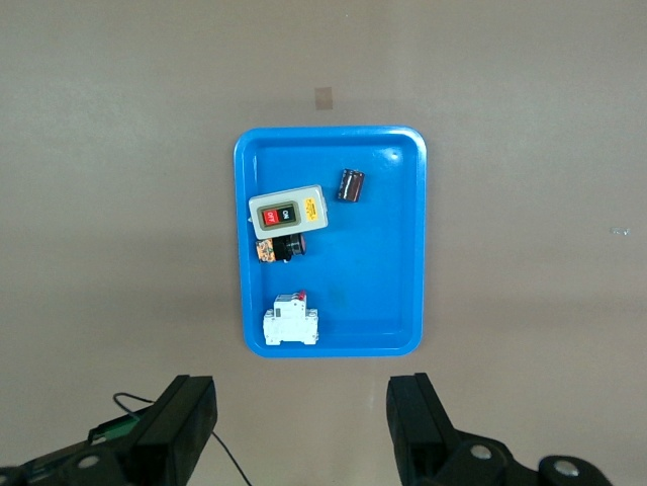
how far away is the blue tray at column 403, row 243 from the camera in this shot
576 mm
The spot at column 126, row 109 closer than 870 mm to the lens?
yep
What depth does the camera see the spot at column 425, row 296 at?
595 mm
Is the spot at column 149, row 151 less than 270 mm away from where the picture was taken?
nope
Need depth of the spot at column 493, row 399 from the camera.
626 mm
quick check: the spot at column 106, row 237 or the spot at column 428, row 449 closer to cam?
the spot at column 428, row 449
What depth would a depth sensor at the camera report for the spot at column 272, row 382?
623 mm
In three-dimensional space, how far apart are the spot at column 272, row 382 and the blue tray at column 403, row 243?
301 mm
